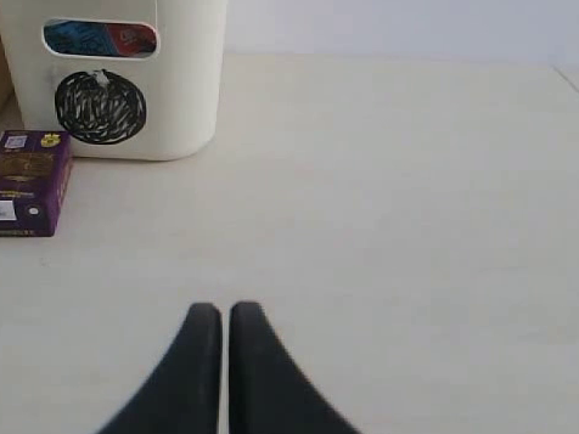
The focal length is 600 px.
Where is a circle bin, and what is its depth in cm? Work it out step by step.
Position in the image: (161, 118)
Opposite edges: (11, 70), (223, 30)
Apparent size = sqrt((223 - 11)^2 + (70 - 30)^2) = 216 px
True size: about 15.6 cm
Depth = focal length * true size / apparent size = 600 * 15.6 / 216 = 43.3 cm
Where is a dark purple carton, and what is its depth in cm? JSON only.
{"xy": [15, 202], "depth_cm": 38.2}
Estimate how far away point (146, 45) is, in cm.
44.5
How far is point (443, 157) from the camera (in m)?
0.49
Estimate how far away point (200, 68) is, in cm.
43.5
